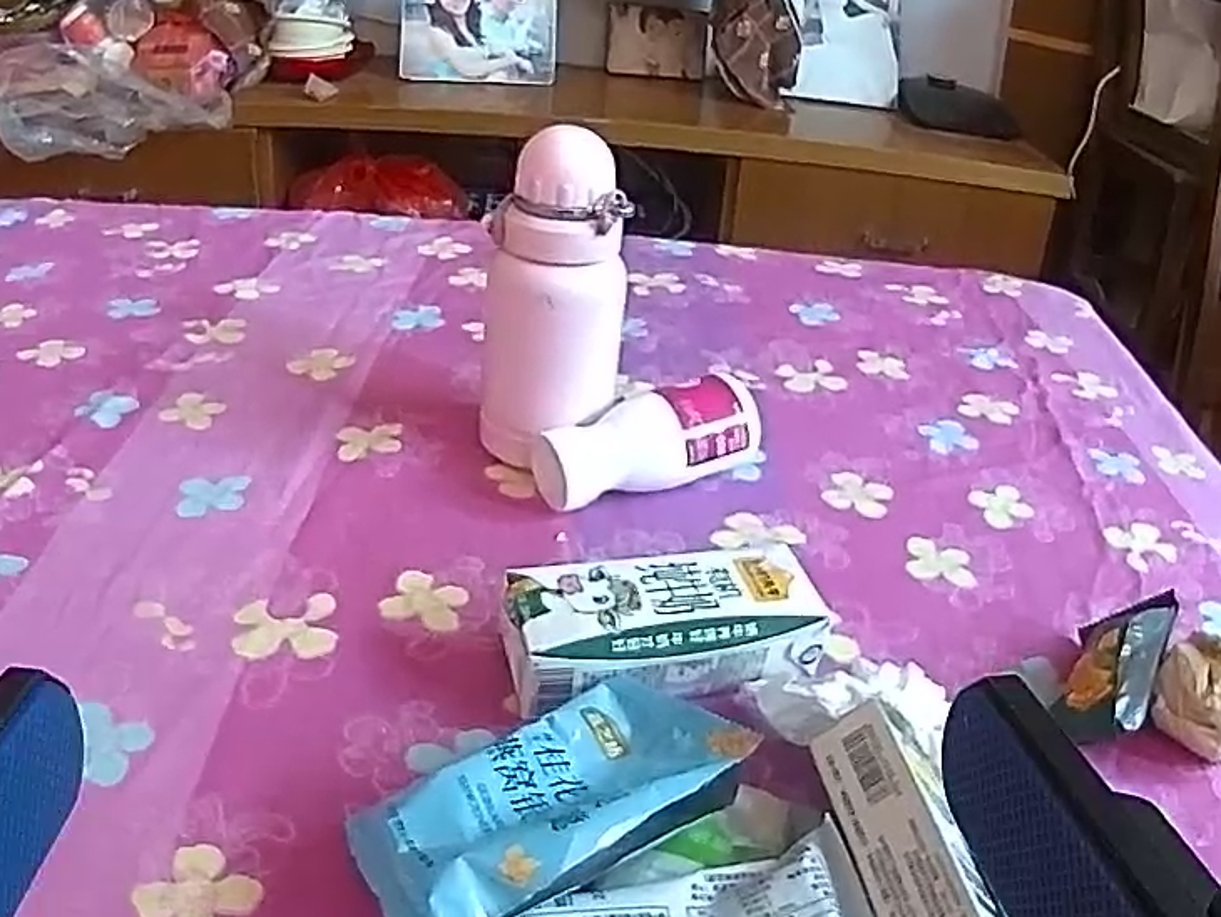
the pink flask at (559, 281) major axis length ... 15 centimetres
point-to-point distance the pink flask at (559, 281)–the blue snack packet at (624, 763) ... 24 centimetres
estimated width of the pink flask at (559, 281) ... 7 centimetres
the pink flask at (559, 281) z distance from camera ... 48 centimetres
